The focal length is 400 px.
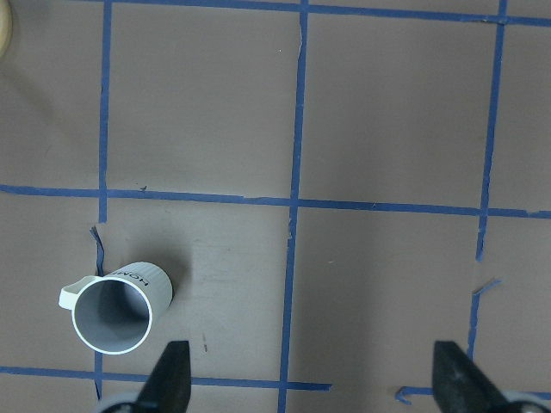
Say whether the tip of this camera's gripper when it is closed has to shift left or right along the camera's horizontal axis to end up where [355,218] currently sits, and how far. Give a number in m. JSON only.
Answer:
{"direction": "right", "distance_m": 0.087}

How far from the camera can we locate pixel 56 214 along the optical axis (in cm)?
50.3

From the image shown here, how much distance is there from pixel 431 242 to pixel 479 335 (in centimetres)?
13.8

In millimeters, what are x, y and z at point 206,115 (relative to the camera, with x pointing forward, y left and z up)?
(496, 89, 115)

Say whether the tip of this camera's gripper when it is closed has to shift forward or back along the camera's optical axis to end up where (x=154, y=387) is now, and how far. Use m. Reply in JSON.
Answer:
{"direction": "back", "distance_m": 0.046}

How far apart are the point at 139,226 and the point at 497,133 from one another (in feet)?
1.523

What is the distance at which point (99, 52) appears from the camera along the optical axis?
0.490 meters

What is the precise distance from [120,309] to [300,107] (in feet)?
1.117

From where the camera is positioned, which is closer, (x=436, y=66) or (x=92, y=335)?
(x=92, y=335)

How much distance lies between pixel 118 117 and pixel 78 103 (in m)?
0.052

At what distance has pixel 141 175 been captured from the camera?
50.1 centimetres

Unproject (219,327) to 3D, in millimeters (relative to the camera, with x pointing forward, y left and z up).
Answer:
(514, 76, -154)

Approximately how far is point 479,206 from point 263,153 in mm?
281

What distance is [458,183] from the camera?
1.652ft

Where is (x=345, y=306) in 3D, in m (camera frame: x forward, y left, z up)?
(0.513, -0.087, -0.127)

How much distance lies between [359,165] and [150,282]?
28.6 cm

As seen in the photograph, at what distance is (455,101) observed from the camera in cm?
49.7

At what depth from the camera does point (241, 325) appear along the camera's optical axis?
1.687 ft

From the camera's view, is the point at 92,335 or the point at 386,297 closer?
the point at 92,335

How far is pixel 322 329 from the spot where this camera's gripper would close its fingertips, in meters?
0.371

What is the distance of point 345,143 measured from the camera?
0.499 metres

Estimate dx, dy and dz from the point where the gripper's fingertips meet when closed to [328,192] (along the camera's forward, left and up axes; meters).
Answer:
(0.343, -0.051, 0.077)

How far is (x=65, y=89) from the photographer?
1.617 ft

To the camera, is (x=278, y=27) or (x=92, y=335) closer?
(x=92, y=335)

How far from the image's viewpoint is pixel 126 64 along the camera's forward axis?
0.491m
